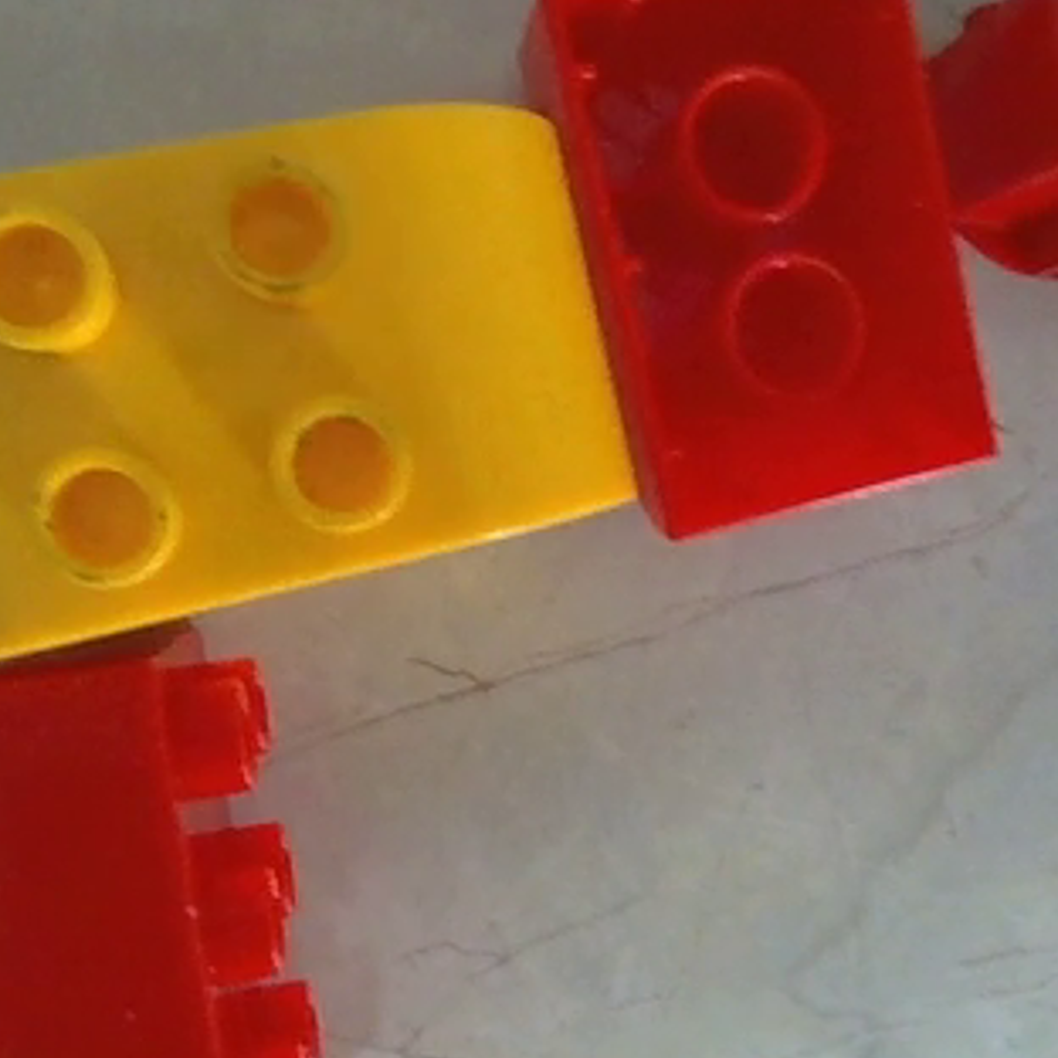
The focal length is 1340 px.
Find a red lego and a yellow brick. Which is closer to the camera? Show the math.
Red lego: pixel (730, 93), depth ≈ 11.4 cm
Yellow brick: pixel (120, 391), depth ≈ 8.9 cm
Depths: 8.9 < 11.4
Closer to the camera: yellow brick
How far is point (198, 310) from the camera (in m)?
0.090
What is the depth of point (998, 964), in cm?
15.4
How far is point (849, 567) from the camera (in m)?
0.144
